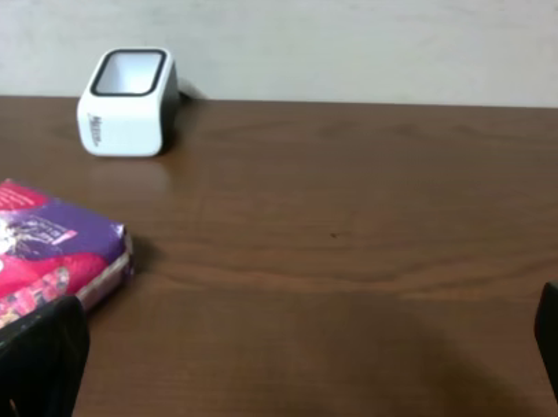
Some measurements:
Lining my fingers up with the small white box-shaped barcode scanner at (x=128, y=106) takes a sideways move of 18.3 centimetres to the left.
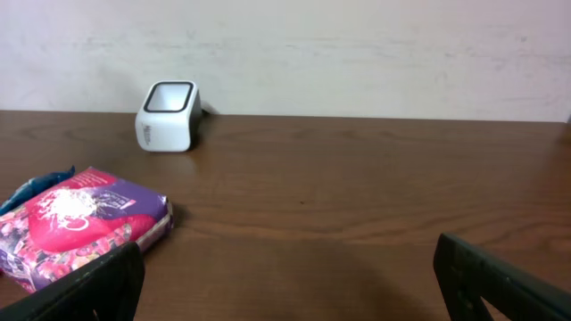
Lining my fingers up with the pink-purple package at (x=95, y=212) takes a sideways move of 17.4 centimetres to the left.
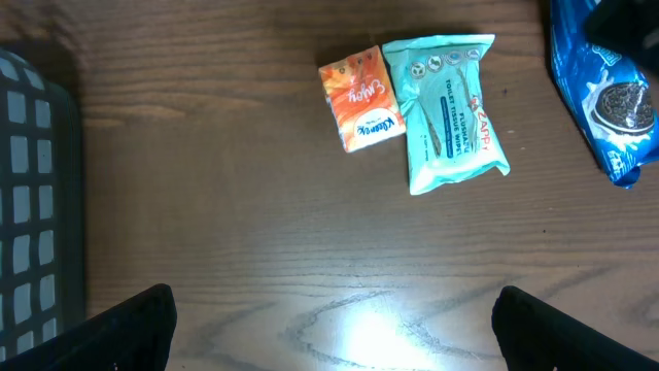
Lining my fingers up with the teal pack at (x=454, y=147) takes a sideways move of 9.5 centimetres to the right.
